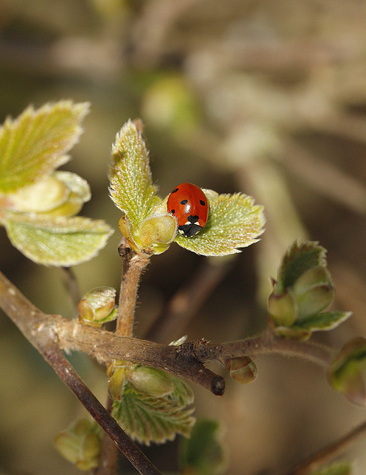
### What's the actual width across the green leaf at (57, 238)? Give it in cm.
0.6cm

### What's your best estimate of how long the curled leaf at (131, 175) is? Give it in cm.
1.4cm

### What's the end-to-end length of the leaf bud at (303, 293)? Give it in cm.
1.1cm

### How wide should I open the fingers to get around the curled leaf at (131, 175)? Give it in cm.
0.5cm

### how long the green leaf at (57, 238) is? Give it in cm.
1.3cm

### What width must the gripper clear to close on the plant stem at (129, 289)? Give it in cm.
0.2cm

### What's the biggest dimension of the plant stem at (129, 289)? Give it in cm.
1.1cm

